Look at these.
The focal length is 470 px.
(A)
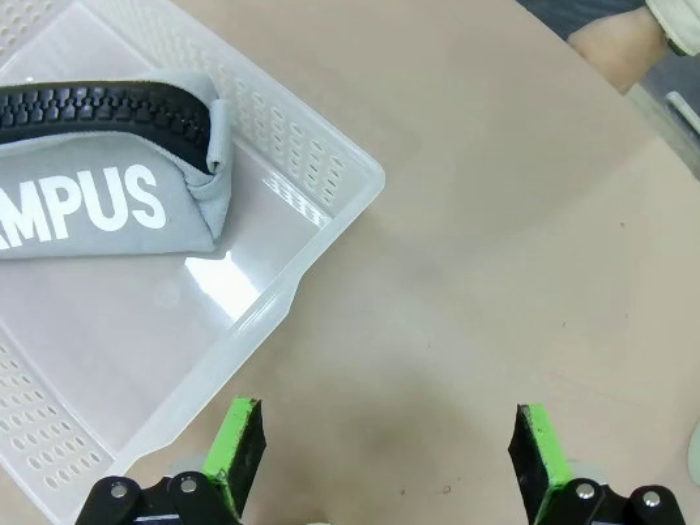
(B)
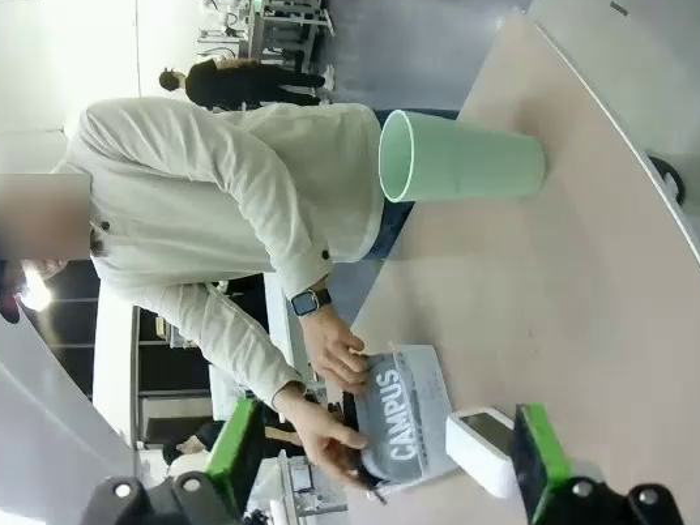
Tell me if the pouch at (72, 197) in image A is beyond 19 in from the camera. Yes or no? No
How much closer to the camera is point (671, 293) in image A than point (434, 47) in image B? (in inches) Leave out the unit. 82.9
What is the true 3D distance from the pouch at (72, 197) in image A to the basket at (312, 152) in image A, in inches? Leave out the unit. 4.8
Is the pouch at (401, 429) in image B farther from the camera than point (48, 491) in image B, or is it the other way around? point (48, 491) in image B
